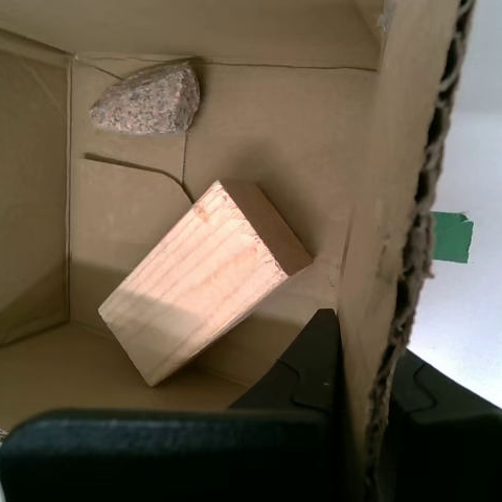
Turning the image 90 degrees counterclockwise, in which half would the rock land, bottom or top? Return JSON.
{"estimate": "bottom"}

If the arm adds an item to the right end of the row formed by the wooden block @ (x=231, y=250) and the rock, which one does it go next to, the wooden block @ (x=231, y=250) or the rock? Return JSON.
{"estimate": "the wooden block"}

